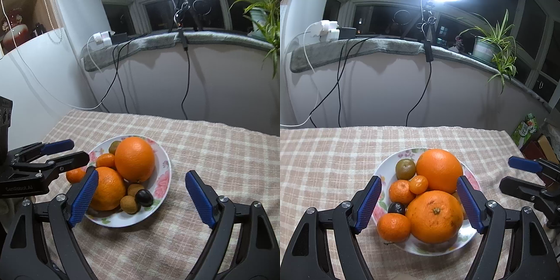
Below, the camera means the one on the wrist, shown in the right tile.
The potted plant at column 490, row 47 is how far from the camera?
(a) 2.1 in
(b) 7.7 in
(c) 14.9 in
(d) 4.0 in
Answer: c
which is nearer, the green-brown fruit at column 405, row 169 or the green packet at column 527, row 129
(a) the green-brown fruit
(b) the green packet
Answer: a
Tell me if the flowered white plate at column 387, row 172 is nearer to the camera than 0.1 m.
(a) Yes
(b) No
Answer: b
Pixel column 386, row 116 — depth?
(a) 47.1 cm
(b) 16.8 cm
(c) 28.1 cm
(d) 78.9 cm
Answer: a
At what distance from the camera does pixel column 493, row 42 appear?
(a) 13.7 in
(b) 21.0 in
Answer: a
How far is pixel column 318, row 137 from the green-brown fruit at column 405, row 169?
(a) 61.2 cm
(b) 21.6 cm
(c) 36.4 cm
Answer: b
